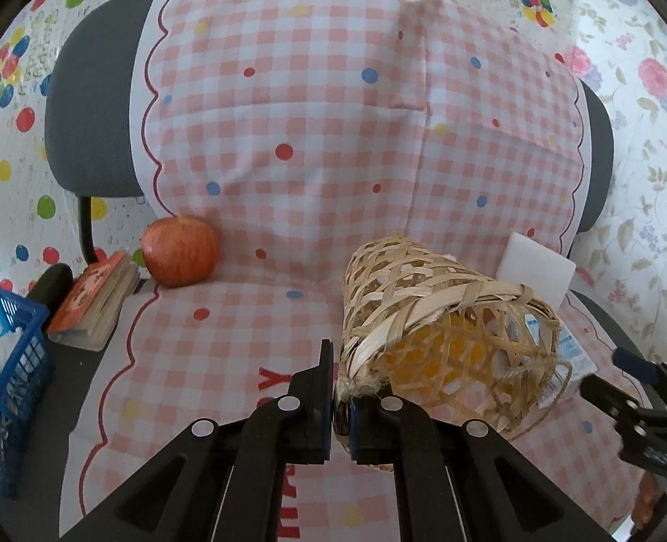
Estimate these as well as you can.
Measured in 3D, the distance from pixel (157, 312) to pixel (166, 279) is 3.6 cm.
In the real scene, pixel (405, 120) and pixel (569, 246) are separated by 34.2 cm, point to point.
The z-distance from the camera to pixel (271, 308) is 22.9 cm.
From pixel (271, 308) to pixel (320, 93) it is 18.4 cm.
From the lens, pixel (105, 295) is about 17.9 cm away.
